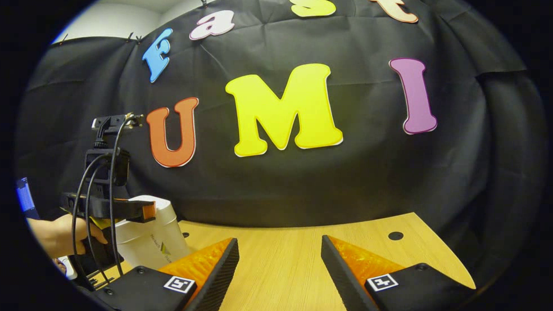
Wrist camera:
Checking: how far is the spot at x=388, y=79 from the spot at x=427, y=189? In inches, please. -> 19.7 in.
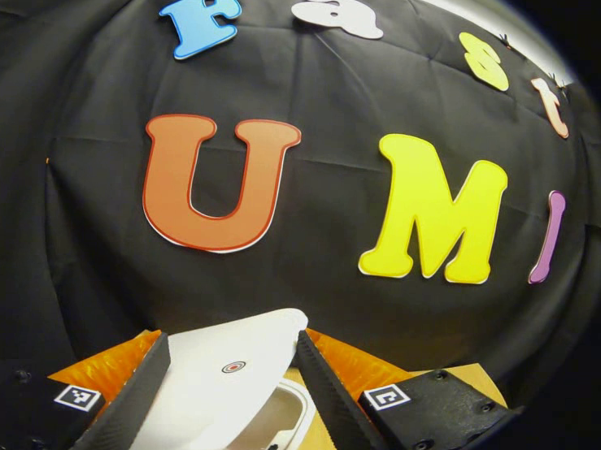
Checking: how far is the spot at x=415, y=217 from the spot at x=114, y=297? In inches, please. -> 26.9 in.
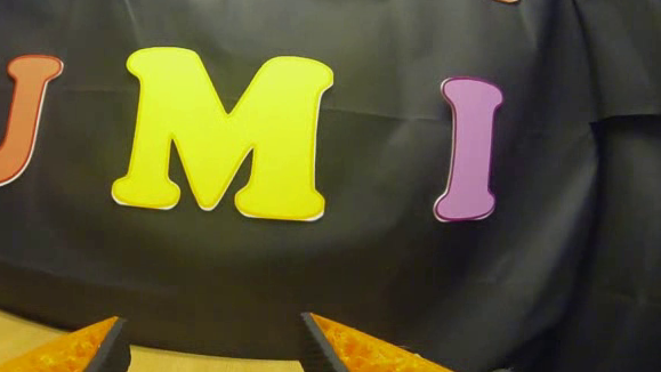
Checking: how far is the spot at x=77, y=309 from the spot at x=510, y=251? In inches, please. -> 36.7 in.
